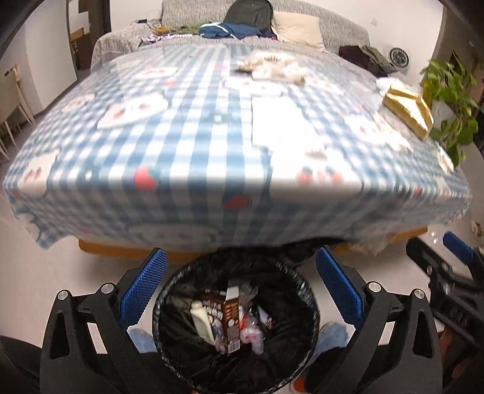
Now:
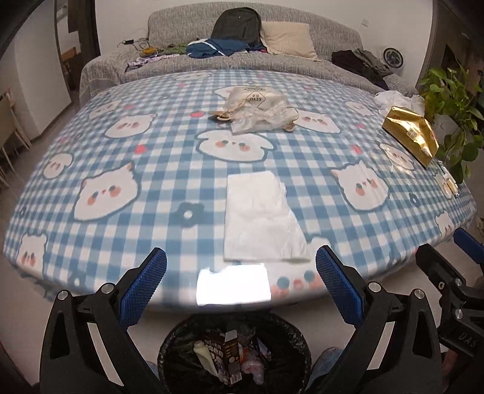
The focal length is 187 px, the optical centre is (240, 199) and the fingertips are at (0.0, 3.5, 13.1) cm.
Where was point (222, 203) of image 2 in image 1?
[248, 114]
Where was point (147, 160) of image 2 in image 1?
[177, 89]
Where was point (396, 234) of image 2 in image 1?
[397, 168]
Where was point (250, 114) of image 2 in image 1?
[268, 68]
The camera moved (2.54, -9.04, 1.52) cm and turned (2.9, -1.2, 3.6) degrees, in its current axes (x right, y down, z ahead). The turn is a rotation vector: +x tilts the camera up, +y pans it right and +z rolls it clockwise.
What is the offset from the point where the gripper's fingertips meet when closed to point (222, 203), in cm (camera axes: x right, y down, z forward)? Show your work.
In image 1: (248, 114)
Lens distortion: too large to triangulate
Depth by eye: about 18.6 cm
Right of the camera = (x - centre x) * depth / focal length = (222 - 240) * 18.6 / 187 = -1.8 cm
Down from the camera = (y - centre y) * depth / focal length = (203 - 199) * 18.6 / 187 = 0.4 cm
From the fingertips = (right, down, depth) - fingertips = (-1.8, 0.4, 18.6) - (0.0, 3.5, 13.1) = (-1.8, -3.1, 5.5) cm
Would closing now pinch that exact spot? no
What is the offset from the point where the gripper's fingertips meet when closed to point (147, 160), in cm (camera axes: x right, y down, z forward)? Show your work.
In image 1: (177, 89)
Lens distortion: too large to triangulate
Depth by eye: about 22.0 cm
Right of the camera: about -12.2 cm
Down from the camera: about -5.1 cm
From the fingertips = (right, down, depth) - fingertips = (-12.2, -5.1, 22.0) - (0.0, 3.5, 13.1) = (-12.2, -8.6, 8.9) cm
Would closing now pinch that exact spot? no
